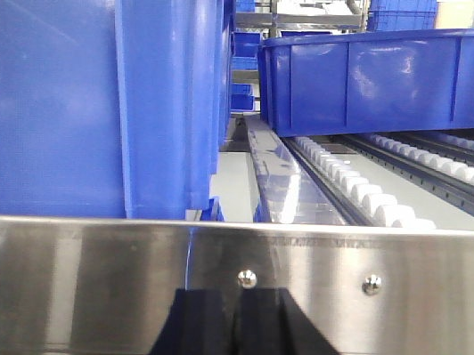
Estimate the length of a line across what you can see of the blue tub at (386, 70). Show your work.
Real size ≈ 16.8 cm
Edges: (385, 32), (389, 129)
Apparent size = √((389 − 385)² + (129 − 32)²) = 97 px
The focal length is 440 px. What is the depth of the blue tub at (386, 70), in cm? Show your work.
Depth = focal length × real size ÷ apparent size = 440 × 16.8 ÷ 97 = 76.2 cm
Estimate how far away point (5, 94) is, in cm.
21.5
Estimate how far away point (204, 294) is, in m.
0.11
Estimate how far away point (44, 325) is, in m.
0.21
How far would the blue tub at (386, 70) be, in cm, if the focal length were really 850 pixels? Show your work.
Depth = focal length × real size ÷ apparent size = 850 × 16.8 ÷ 97 = 147.2 cm
